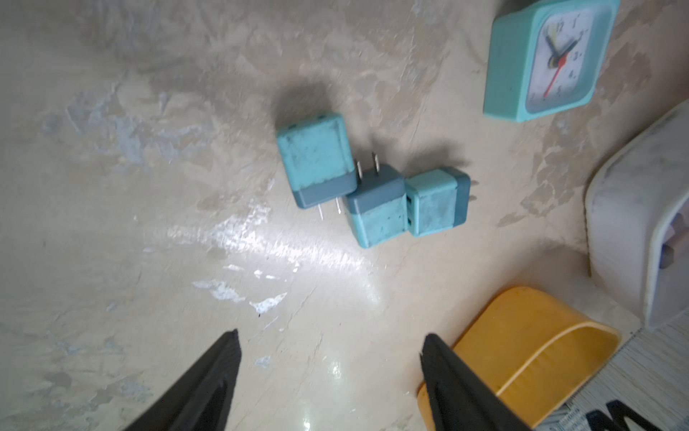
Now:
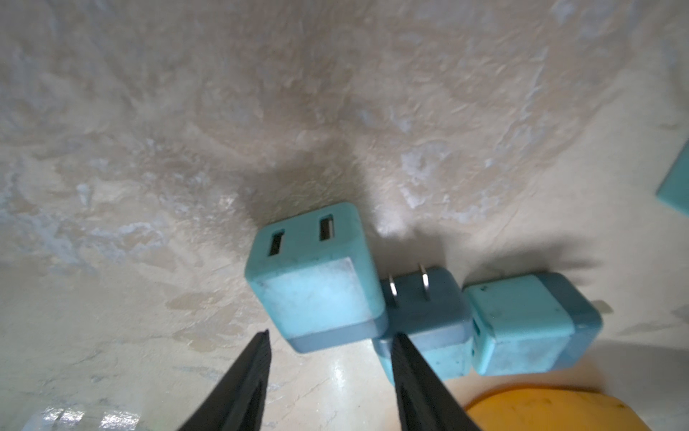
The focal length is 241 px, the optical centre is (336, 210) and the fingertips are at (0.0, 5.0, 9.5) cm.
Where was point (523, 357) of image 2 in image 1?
[436, 211]
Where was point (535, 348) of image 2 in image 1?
[441, 202]
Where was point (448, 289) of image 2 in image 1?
[389, 171]
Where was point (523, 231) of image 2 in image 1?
[425, 137]
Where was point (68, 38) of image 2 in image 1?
[183, 1]
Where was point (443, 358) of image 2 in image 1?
[391, 213]
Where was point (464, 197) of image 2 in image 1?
[390, 111]
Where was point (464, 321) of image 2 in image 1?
[399, 179]
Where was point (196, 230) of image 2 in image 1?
[232, 132]
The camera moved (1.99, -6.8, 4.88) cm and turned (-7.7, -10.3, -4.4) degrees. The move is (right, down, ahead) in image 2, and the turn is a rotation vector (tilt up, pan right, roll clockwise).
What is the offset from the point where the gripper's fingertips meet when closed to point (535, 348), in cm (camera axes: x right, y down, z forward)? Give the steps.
In image 1: (441, 202)
Lens distortion: small
With the camera's turn undone = (441, 202) rotated by (7.7, 10.3, 4.4) degrees = (501, 178)
Shift in y = 178 − 348 = -170 px
Pixels from centre = 178 − 210 = -32 px
Depth = (focal length × move down − pixels from centre × move ahead) / shift = (241 × (-6.8) − (-32) × 4.88) / (-170) = (-1638.8 − (-156.16)) / (-170) = -1482.64 / (-170) = 8.7 cm
Right of the camera ≈ 7.2 cm
Down from the camera ≈ 4.7 cm
Offset = (right, down, depth) − fingertips = (7.2, 4.7, 8.7) − (0.0, 5.0, 9.5) = (7.2, -0.3, -0.8) cm
Between the fingers? no
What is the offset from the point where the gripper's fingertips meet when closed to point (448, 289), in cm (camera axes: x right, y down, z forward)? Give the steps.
In image 1: (389, 171)
Lens distortion: small
With the camera's turn undone = (389, 171) rotated by (7.7, 10.3, 4.4) degrees = (444, 140)
Shift in y = 140 − 289 = -149 px
Pixels from centre = 140 − 210 = -70 px
Depth = (focal length × move down − pixels from centre × move ahead) / shift = (241 × (-6.8) − (-70) × 4.88) / (-149) = (-1638.8 − (-341.6)) / (-149) = -1297.2 / (-149) = 8.7 cm
Right of the camera ≈ 4.1 cm
Down from the camera ≈ 2.7 cm
Offset = (right, down, depth) − fingertips = (4.1, 2.7, 8.7) − (0.0, 5.0, 9.5) = (4.1, -2.3, -0.8) cm
Between the fingers? no
